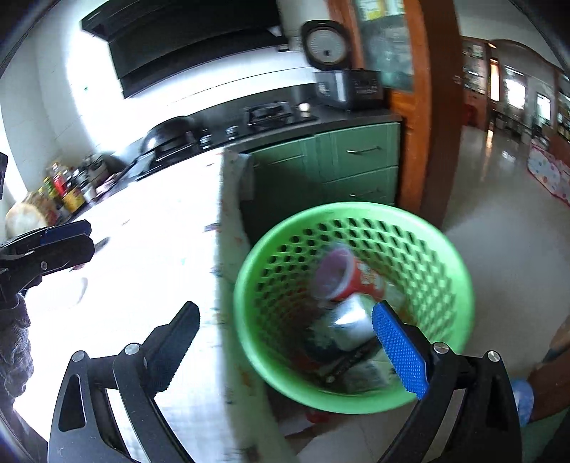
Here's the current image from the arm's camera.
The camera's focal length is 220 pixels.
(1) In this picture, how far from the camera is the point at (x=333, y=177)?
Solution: 840 mm.
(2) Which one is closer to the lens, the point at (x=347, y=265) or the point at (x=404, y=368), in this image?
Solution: The point at (x=404, y=368).
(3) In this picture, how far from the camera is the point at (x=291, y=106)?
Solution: 862 mm.
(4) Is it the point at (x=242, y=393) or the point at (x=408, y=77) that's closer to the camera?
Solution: The point at (x=242, y=393).
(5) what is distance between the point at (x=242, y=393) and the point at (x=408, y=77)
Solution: 1123 mm.
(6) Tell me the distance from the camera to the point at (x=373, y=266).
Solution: 353 mm.
